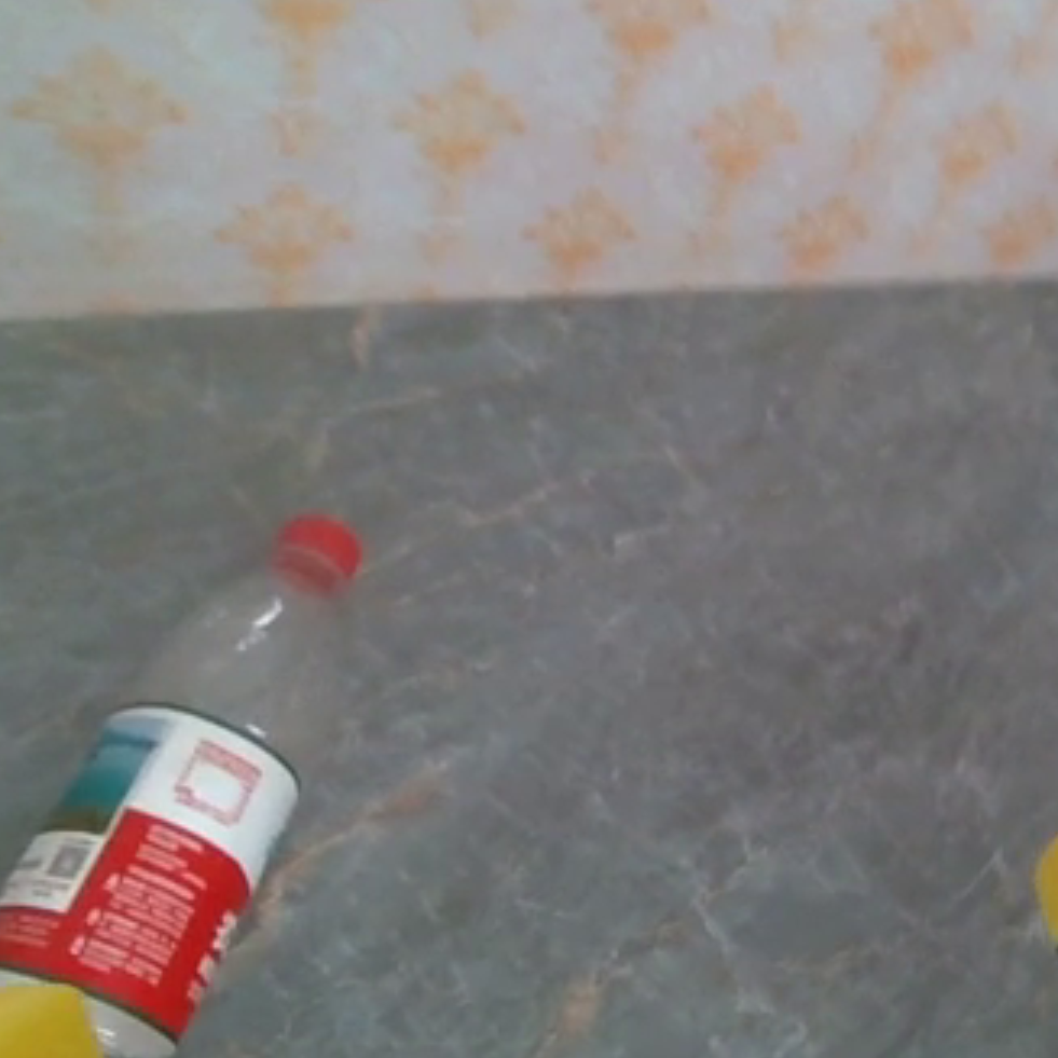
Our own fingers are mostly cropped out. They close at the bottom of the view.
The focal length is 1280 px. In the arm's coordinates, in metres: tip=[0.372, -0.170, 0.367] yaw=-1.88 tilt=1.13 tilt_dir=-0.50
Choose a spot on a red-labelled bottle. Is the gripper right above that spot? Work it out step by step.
Red-labelled bottle: pixel (124, 904)
Going straight down, the gripper lands: below the image
Gap right in the image ≈ -0.076 m
Gap up in the image ≈ 0.114 m
Image right, in the arm's axes = (cos(yaw), sin(yaw)) = (cos(-1.88), sin(-1.88)) = (-0.304, -0.953)
Image up, in the arm's axes = (-sin(yaw), cos(yaw)) = (0.953, -0.304)
Move = gap right · image right + gap up · image up = -0.076 · (-0.304, -0.953) + 0.114 · (0.953, -0.304) = (0.132, 0.038) m
Target = tip + move = (0.372, -0.170) + (0.132, 0.038) = (0.504, -0.132) m
Length of the move = √(0.132² + 0.038²) = 0.137 m
Lined up (within 0.02 m)? 0.137 ≥ 0.02, so no
